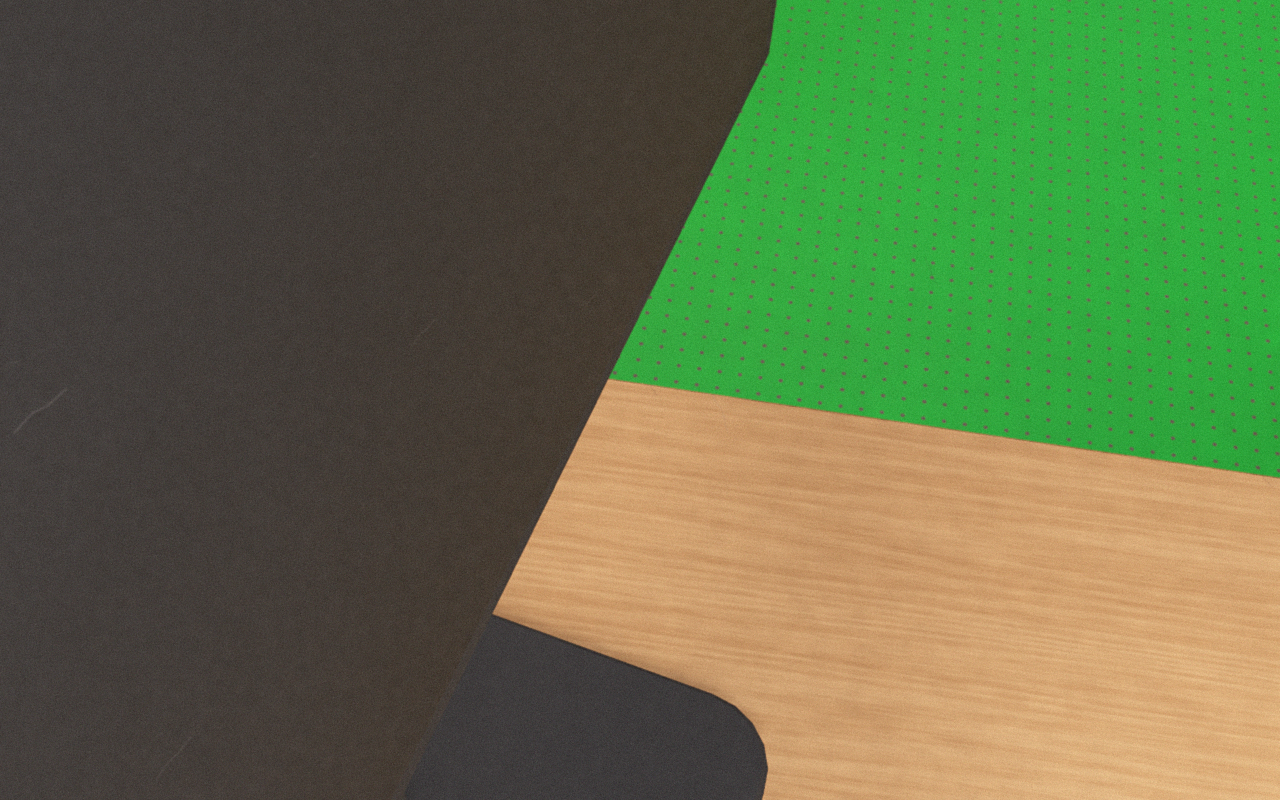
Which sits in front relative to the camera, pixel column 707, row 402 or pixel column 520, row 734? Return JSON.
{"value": "pixel column 520, row 734"}
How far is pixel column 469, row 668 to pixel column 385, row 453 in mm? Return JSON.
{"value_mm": 230}
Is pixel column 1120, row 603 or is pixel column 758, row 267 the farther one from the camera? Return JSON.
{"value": "pixel column 758, row 267"}
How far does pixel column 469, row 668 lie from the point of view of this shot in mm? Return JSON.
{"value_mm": 554}
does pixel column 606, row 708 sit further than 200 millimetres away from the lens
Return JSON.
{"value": true}
